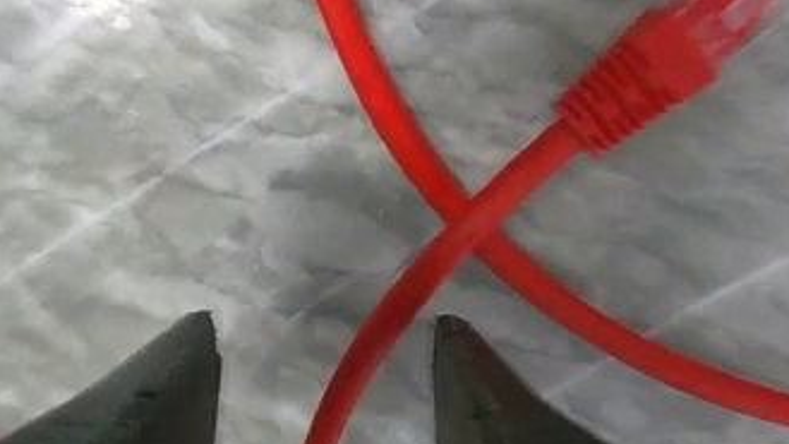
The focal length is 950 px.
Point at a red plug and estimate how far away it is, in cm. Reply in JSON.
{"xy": [665, 58], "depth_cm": 13.9}
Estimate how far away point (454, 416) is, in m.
0.11
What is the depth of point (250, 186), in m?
0.17
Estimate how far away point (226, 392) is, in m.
0.18
